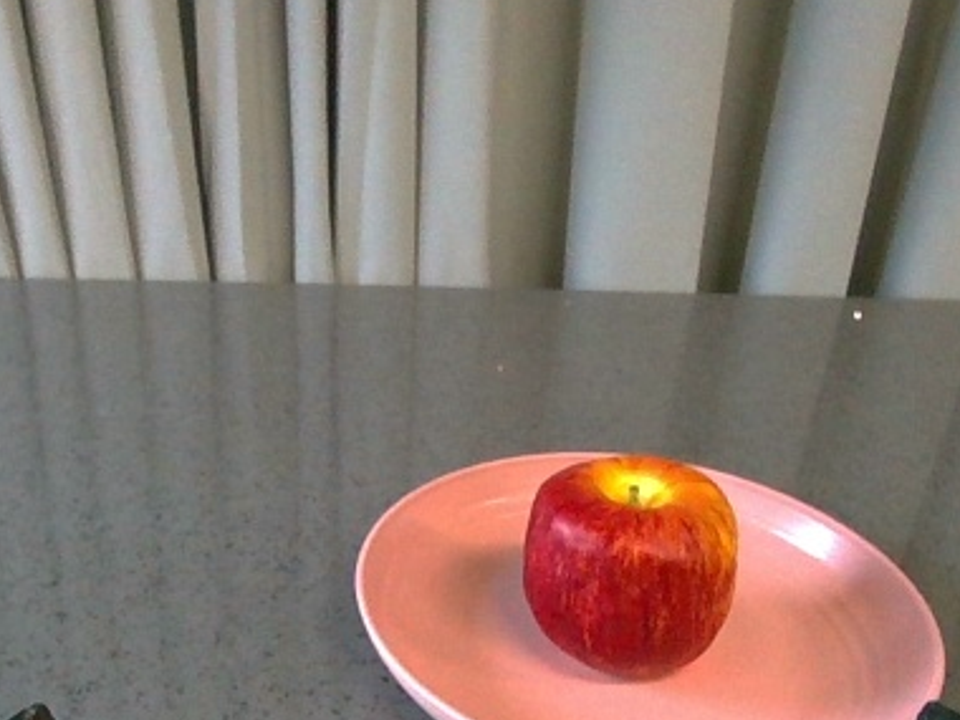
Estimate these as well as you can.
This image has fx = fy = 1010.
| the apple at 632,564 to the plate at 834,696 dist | 8.9 cm |
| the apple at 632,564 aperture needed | 6.6 cm |
